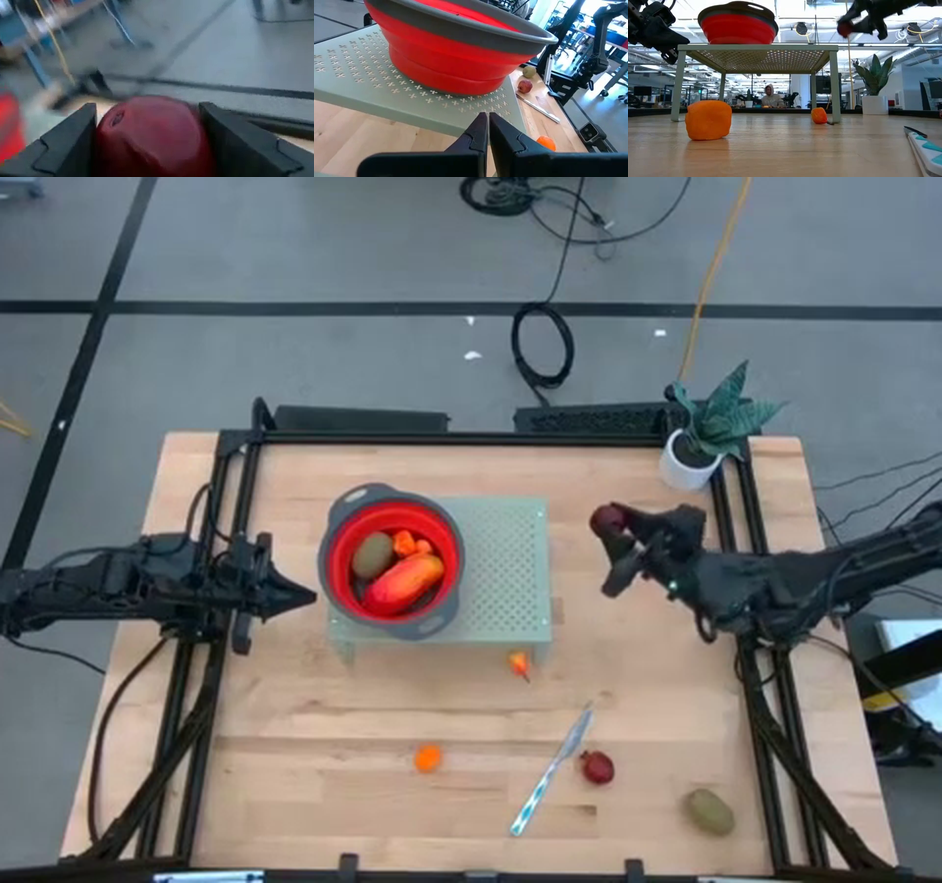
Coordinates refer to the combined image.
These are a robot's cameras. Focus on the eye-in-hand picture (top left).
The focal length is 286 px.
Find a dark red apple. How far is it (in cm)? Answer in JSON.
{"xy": [153, 148], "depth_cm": 8.2}
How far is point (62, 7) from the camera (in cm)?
288.1
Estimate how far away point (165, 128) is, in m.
0.086
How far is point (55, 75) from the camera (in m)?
3.602
